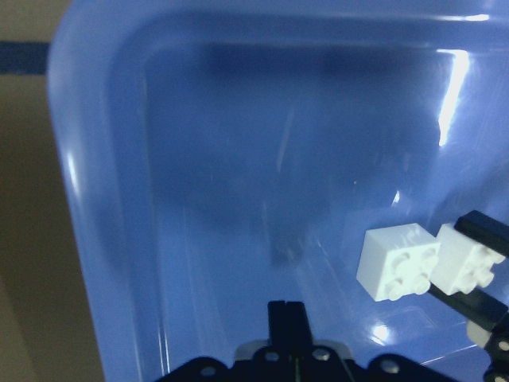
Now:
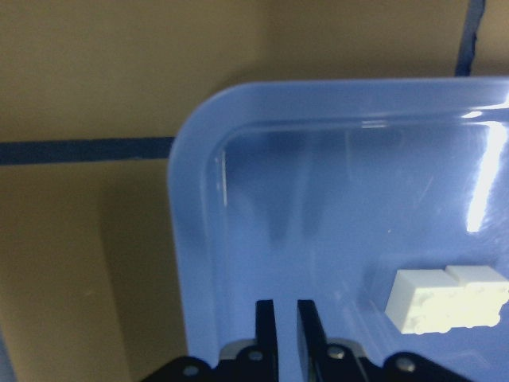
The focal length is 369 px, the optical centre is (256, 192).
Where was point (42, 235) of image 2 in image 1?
out of view
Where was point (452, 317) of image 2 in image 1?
[430, 277]
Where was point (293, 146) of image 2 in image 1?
[236, 68]
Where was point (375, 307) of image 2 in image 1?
[345, 273]
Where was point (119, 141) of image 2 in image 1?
out of view
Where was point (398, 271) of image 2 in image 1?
[367, 232]
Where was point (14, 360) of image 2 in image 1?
out of view
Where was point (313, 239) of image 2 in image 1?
[267, 194]
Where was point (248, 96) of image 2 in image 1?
out of view
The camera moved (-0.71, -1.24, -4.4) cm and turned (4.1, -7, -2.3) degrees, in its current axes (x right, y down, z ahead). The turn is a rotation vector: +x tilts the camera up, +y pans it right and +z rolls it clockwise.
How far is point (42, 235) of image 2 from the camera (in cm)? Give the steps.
In image 1: out of view, so can't triangulate
Estimated depth ≈ 17.0 cm
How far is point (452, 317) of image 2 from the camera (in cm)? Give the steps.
In image 1: (430, 277)
Lens distortion: small
Corrected for the turn = (430, 277) rotated by (-4.1, 7, 2.3) degrees = (489, 321)
Parallax in x = 489 - 452 = 37 px
Pixels from centre = 489 - 256 = 233 px
Depth = (focal length · move right - pixels from centre · move ahead) / parallax = (369 · (-0.71) - 233 · (-4.4)) / 37 = (-261.99 - (-1025.2)) / 37 = 763.21 / 37 = 20.6 cm
